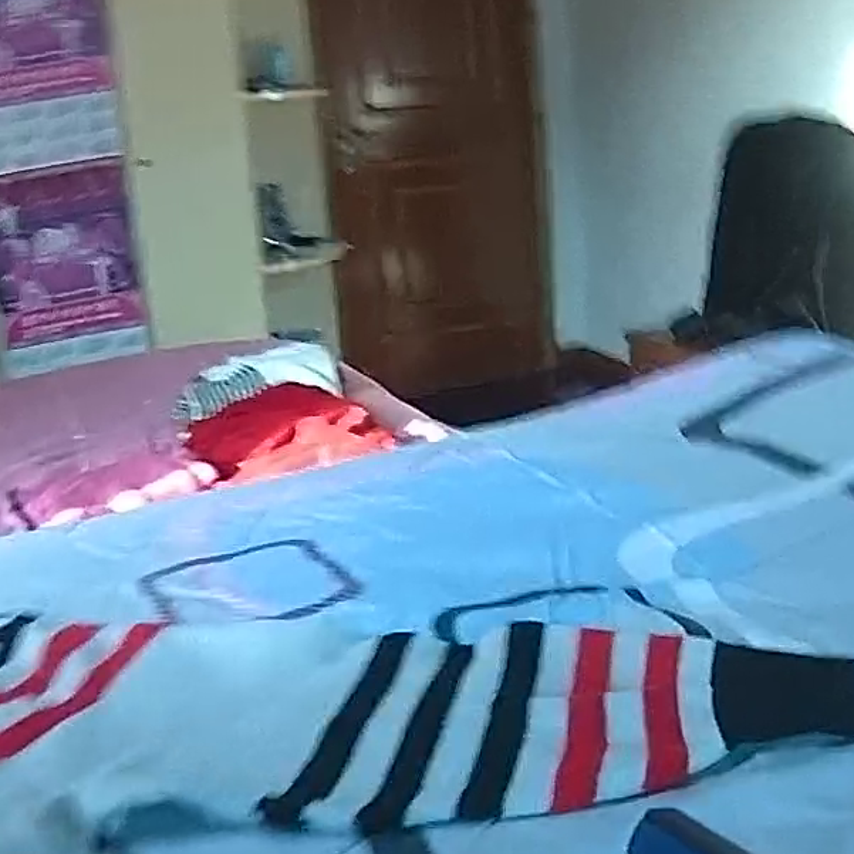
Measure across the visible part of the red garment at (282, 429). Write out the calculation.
Actual span ≈ 26.6 cm
Edge pixels: (190, 450), (366, 410)
Span in pixels = √((366 − 190)² + (450 − 410)²) = 180 px
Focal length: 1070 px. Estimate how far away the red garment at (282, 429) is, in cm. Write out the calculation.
Depth = focal length × actual span / span in pixels = 1070 × 26.6 / 180 = 158.1 cm
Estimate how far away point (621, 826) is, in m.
0.340
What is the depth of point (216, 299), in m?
2.900
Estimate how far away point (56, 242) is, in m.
2.689
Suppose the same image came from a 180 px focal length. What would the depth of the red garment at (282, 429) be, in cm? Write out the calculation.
Depth = focal length × actual span / span in pixels = 180 × 26.6 / 180 = 26.6 cm
